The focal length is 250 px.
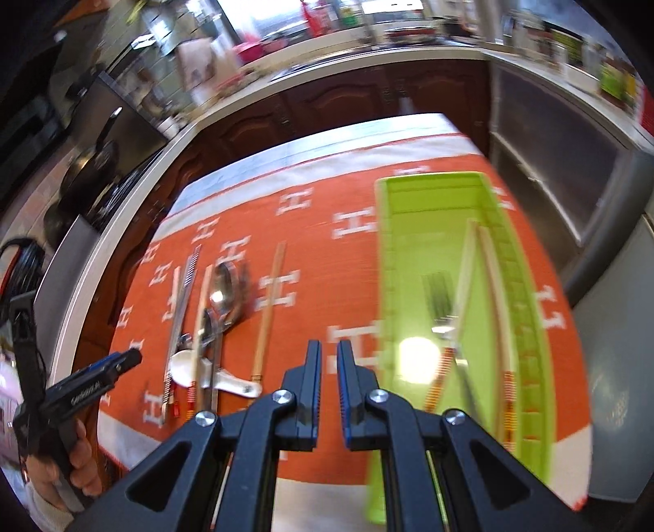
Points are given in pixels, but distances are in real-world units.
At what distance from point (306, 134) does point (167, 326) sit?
2.577 feet

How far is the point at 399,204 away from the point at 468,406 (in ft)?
0.703

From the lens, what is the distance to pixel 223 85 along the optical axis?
822 mm

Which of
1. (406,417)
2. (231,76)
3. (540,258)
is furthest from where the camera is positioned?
(231,76)

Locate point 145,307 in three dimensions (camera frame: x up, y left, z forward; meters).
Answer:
(-0.043, 0.312, 0.343)

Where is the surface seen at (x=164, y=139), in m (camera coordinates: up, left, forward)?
(0.528, 0.605, 0.667)

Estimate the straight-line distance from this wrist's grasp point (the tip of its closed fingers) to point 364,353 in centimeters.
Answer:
8.3

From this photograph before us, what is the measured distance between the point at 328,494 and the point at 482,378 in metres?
0.150

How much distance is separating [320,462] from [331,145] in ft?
1.567

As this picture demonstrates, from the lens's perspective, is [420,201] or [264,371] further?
[420,201]

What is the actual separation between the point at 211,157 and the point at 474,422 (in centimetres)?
105.7

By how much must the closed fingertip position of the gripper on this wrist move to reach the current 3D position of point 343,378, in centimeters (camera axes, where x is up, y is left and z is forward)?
(0.0, -0.5, -3.9)

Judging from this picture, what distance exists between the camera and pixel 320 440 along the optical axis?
0.564 ft

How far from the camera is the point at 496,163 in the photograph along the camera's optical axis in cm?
73.6

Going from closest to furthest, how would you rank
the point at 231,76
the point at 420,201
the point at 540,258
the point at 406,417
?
the point at 406,417 → the point at 540,258 → the point at 420,201 → the point at 231,76

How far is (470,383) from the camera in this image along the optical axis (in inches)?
6.19

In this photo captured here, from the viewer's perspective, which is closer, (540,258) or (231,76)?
(540,258)

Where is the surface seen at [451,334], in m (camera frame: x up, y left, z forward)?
(-0.043, -0.100, 0.183)

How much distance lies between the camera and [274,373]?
21.7cm

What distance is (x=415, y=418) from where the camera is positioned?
6.7cm

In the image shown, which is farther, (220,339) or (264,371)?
(220,339)

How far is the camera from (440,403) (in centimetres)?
15.9

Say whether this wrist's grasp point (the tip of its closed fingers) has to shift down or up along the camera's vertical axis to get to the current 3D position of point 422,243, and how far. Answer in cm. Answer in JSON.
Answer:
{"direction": "up", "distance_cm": 7.5}

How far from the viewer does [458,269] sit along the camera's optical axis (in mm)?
213

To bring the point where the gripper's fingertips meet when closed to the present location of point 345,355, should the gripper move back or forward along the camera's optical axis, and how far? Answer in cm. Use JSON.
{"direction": "back", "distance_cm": 2.6}

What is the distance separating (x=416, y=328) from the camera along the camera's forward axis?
198 millimetres

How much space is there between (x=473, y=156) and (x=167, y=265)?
539 millimetres
